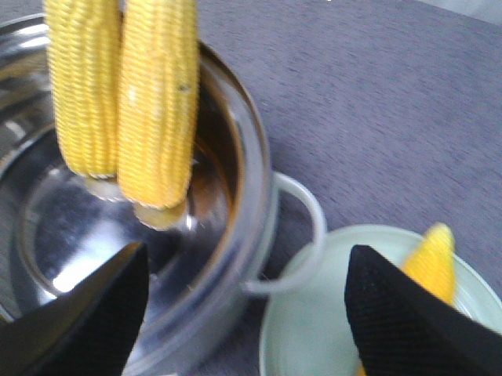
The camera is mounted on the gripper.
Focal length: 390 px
In the unaltered camera image, is the corn to the right or left of the gripper?
Left.
Hand placement for shoving the corn away from the gripper: right or left side of it, from the camera's view?
Right.
If the left and right halves of the photo were swapped, would the pot near (60,231) end up in the left half?
No.
